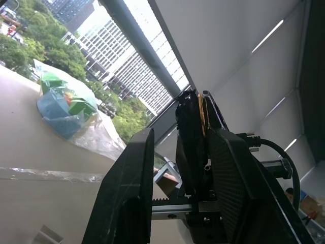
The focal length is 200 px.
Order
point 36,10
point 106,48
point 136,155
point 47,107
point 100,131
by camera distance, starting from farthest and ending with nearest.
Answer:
point 106,48, point 36,10, point 100,131, point 47,107, point 136,155

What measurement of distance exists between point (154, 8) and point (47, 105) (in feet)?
2.934

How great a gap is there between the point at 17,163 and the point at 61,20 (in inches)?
40.50

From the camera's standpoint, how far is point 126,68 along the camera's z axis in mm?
1405

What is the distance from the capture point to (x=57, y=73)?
0.533m

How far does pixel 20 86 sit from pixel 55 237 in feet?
1.389

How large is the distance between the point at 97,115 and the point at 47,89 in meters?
0.140

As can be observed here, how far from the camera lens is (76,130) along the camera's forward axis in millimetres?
453

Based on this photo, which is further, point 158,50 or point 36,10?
point 158,50

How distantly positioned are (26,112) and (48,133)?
67 millimetres

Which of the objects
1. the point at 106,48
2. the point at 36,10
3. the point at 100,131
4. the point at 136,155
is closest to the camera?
the point at 136,155

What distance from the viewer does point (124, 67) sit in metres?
1.391

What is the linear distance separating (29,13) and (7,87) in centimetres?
76.5

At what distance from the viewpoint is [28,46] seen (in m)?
1.020

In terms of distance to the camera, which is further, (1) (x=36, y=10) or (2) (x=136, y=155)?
(1) (x=36, y=10)

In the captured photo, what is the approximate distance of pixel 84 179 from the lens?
1.367 feet

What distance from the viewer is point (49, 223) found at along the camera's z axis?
25.1 centimetres

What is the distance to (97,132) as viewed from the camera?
24.05 inches

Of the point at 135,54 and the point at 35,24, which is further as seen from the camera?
the point at 135,54

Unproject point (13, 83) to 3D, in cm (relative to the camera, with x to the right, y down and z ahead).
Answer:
(-37.0, -9.7, 48.5)

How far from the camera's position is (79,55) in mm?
1186

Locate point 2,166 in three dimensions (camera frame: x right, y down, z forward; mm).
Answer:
(-217, 59, 265)

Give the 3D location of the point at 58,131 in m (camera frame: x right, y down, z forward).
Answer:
(-0.236, 0.020, 0.449)
